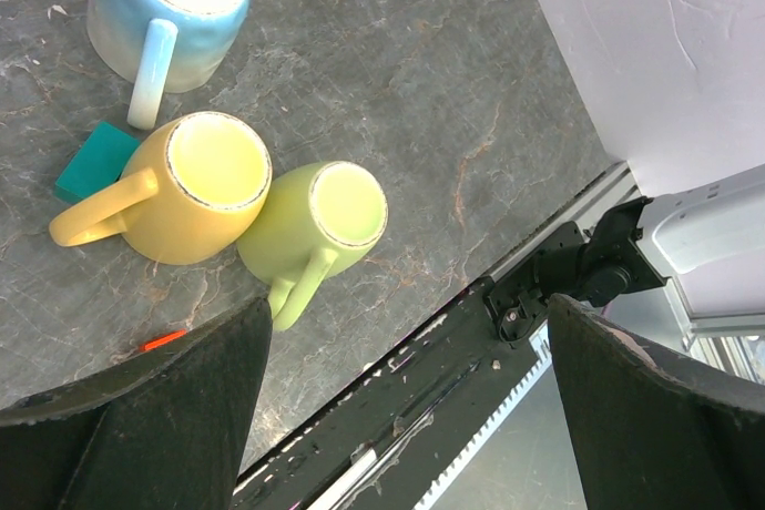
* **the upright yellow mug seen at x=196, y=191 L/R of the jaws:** left
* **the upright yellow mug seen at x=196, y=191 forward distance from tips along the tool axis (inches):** 3.9
